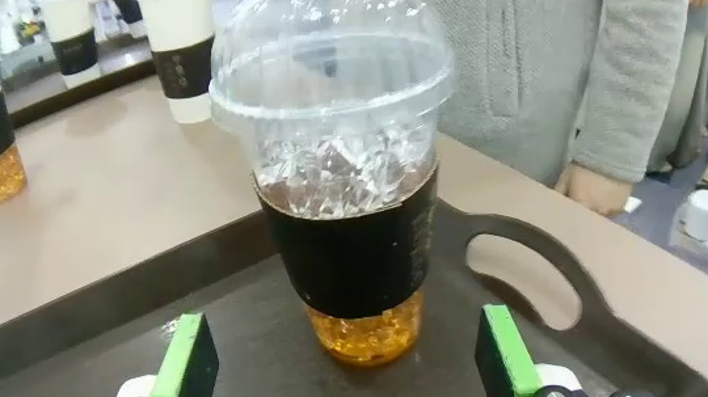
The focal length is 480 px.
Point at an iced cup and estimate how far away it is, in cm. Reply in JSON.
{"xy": [332, 83], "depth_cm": 14.4}
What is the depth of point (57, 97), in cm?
56.9
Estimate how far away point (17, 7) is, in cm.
189.7
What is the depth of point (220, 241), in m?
0.289
